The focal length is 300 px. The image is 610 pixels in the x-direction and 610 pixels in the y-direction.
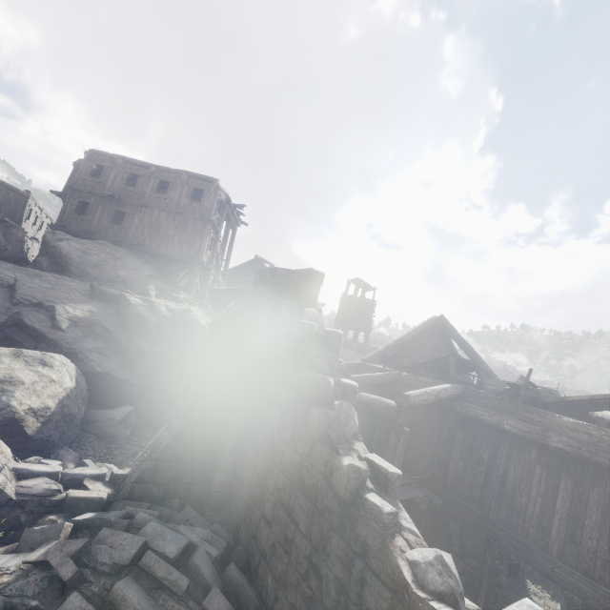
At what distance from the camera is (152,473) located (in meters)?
5.78

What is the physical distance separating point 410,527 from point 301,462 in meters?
1.63

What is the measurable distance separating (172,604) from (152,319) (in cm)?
1012

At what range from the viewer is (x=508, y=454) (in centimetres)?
762

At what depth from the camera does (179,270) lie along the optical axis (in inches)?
782

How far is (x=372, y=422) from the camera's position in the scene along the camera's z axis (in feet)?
37.0

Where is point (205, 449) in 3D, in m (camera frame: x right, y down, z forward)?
(-2.04, 2.96, 6.25)

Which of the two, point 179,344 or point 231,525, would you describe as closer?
point 231,525

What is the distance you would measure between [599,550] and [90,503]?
31.4 ft

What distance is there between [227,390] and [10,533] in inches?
149

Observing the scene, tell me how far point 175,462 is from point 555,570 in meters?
8.06

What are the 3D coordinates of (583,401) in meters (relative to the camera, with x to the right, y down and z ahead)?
(6.87, 2.38, 7.51)

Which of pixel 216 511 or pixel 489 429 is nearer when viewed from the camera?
pixel 216 511

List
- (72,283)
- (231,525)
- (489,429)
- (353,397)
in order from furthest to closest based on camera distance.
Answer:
(72,283), (489,429), (231,525), (353,397)

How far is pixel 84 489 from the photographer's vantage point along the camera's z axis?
543 centimetres

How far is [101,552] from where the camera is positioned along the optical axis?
4094mm

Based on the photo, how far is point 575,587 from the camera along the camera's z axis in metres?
6.00

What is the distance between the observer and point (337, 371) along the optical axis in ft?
17.0

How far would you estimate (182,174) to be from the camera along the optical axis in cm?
2055

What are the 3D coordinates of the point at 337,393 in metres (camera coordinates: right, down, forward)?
(0.52, 1.40, 4.85)

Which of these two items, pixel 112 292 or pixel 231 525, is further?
pixel 112 292

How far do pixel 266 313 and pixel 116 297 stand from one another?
10.7 meters

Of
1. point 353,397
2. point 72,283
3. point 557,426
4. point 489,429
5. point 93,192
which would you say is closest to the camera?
point 353,397
